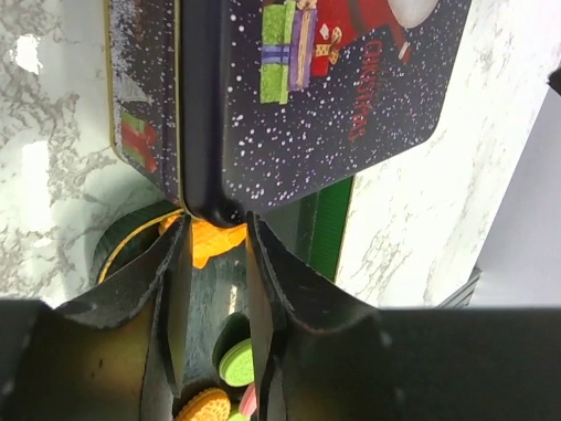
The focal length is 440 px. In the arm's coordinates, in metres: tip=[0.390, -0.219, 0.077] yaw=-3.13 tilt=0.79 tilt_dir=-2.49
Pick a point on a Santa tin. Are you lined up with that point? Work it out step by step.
Santa tin: pixel (285, 35)
Where the gripper would land if lowered straight down: (216, 224)
Error right in the image ≈ 0.024 m
Error up in the image ≈ 0.062 m
Image right, in the arm's axes = (cos(yaw), sin(yaw)) = (cos(-3.13), sin(-3.13)) = (-1.000, -0.012)
Image up, in the arm's axes = (-sin(yaw), cos(yaw)) = (0.012, -1.000)
Move = error right × image right + error up × image up = 0.024 × (-1.000, -0.012) + 0.062 × (0.012, -1.000) = (-0.023, -0.062) m
Target = tip + move = (0.390, -0.219) + (-0.023, -0.062) = (0.367, -0.281) m
Length of the move = √((-0.023)² + (-0.062)²) = 0.066 m
Lined up (within 0.02 m)? 0.066 ≥ 0.02, so no
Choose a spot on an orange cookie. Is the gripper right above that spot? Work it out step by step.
Orange cookie: pixel (204, 414)
Where the gripper would land if lowered straight down: (216, 224)
Error right in the image ≈ 0.035 m (measured parallel to the ground, though from here the point appears left of the landing spot)
Error up in the image ≈ -0.198 m
Image right, in the arm's axes = (cos(yaw), sin(yaw)) = (cos(-3.13), sin(-3.13)) = (-1.000, -0.012)
Image up, in the arm's axes = (-sin(yaw), cos(yaw)) = (0.012, -1.000)
Move = error right × image right + error up × image up = 0.035 × (-1.000, -0.012) + (-0.198) × (0.012, -1.000) = (-0.037, 0.198) m
Target = tip + move = (0.390, -0.219) + (-0.037, 0.198) = (0.353, -0.021) m
Length of the move = √((-0.037)² + 0.198²) = 0.201 m
Lined up (within 0.02 m)? 0.201 ≥ 0.02, so no
